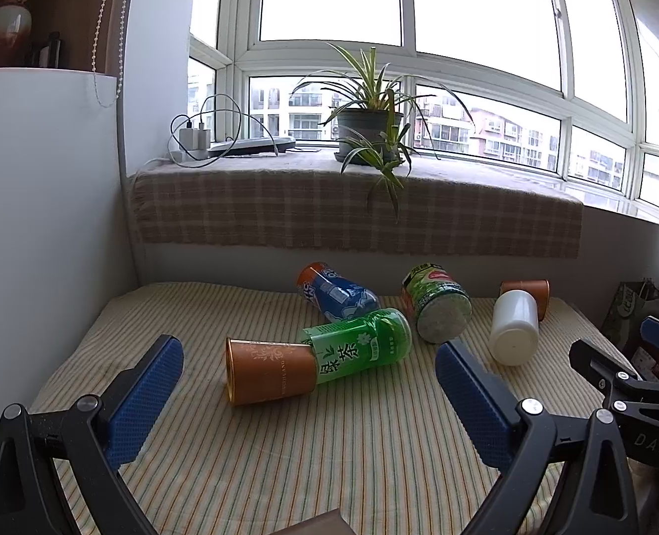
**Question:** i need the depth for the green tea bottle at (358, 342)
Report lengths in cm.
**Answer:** Approximately 32.3 cm.

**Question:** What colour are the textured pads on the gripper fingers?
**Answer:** Dark blue

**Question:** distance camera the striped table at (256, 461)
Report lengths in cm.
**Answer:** Approximately 23.4 cm.

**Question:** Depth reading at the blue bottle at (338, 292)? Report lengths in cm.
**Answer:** Approximately 40.5 cm.

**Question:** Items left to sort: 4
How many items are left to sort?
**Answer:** 4 items

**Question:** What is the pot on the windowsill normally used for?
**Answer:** Growing a plant

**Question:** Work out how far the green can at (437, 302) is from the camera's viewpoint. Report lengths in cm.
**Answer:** Approximately 37.7 cm.

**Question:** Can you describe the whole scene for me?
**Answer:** Several containers and cups lie on a striped cloth in front of a wide window. A potted plant with long leaves and some cabled electronics sit on the cloth-covered sill. Dark gripper fingers reach in from both sides, and buildings are visible outside.

